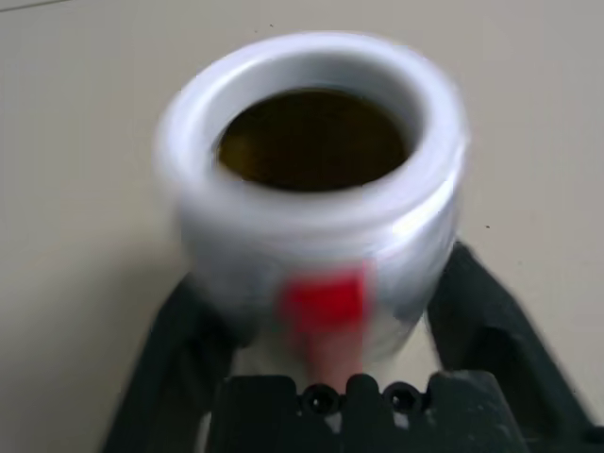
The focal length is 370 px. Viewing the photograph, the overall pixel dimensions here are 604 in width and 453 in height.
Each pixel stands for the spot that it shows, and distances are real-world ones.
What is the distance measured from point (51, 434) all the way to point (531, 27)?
378mm

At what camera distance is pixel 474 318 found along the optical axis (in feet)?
0.26

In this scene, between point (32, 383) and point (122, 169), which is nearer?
point (32, 383)

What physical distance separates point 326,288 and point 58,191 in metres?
0.22

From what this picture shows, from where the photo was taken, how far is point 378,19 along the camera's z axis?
0.959 feet

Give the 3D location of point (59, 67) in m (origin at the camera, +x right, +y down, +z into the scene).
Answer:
(-0.194, -0.129, 0.294)

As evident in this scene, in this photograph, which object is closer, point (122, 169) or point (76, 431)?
point (76, 431)

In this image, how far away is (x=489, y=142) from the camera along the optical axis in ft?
0.71

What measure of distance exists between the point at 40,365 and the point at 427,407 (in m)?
0.17

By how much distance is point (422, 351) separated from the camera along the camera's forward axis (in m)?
0.15

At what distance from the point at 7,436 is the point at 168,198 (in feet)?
0.41

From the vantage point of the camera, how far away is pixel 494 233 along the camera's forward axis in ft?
0.60

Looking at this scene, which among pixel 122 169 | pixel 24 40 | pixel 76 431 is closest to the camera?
pixel 76 431

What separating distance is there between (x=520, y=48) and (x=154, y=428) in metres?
0.31

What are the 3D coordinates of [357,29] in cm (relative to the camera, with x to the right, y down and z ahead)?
(4.2, -15.4, 28.6)

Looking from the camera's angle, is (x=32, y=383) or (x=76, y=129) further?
(x=76, y=129)

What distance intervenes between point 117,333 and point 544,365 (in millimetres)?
165

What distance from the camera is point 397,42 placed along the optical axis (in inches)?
10.78

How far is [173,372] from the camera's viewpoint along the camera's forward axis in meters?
0.07

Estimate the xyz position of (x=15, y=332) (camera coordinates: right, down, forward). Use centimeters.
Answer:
(-13.5, 4.9, 17.4)

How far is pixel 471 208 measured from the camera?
0.19 meters

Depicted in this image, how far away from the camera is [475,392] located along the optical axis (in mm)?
62

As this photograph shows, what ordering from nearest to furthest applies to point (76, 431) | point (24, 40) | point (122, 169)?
point (76, 431) < point (122, 169) < point (24, 40)
